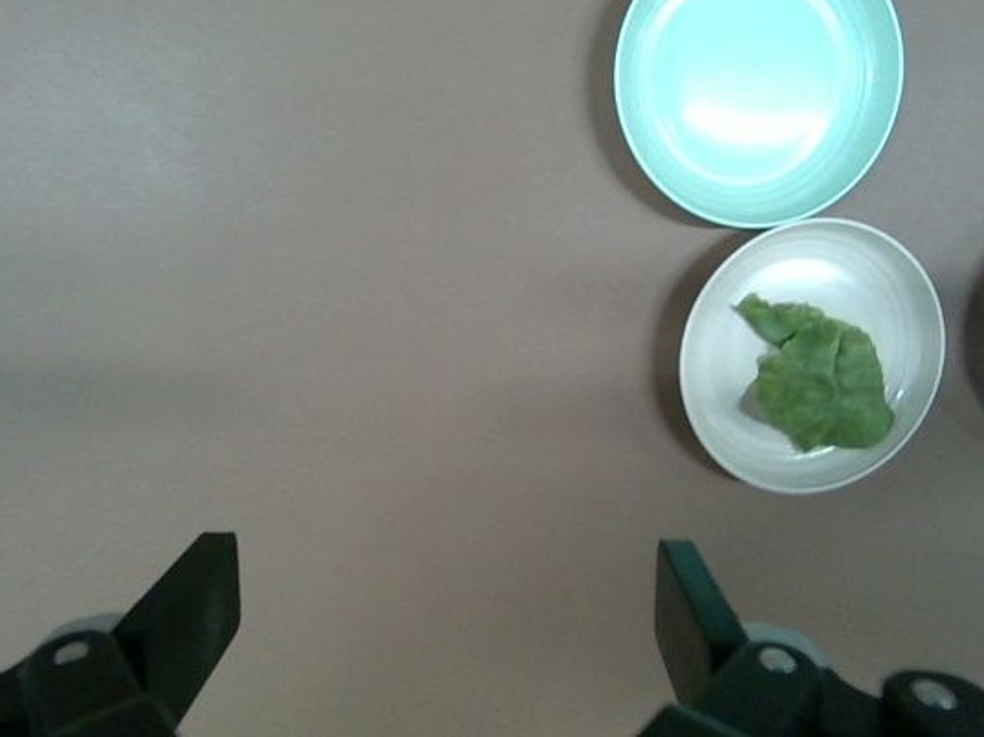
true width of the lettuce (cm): 9
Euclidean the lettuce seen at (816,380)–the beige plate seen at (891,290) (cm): 9
